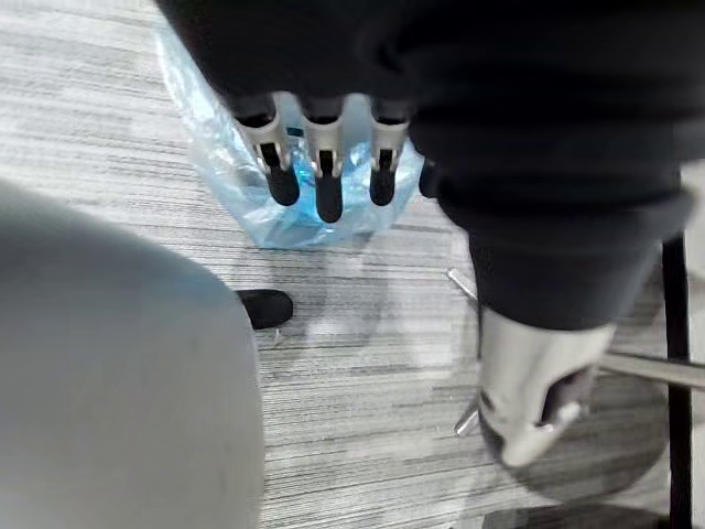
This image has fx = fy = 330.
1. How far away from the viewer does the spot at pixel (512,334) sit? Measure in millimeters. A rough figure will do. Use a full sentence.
The z-distance from the camera to the spot at pixel (512,334) is 63 millimetres.
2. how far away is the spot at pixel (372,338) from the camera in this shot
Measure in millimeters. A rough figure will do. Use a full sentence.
Seen from the camera, the spot at pixel (372,338) lies at a depth of 612 millimetres.
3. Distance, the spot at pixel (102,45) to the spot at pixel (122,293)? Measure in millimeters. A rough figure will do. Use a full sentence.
The segment joining the spot at pixel (102,45) and the spot at pixel (122,293) has a length of 631 millimetres.
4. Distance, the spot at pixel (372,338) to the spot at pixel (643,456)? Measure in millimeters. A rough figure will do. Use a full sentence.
Measured in 3D, the distance from the spot at pixel (372,338) to the spot at pixel (643,456) is 737 millimetres.
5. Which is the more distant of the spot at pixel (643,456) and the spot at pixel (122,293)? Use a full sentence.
Out of the spot at pixel (643,456) and the spot at pixel (122,293), the one further from the camera is the spot at pixel (643,456).
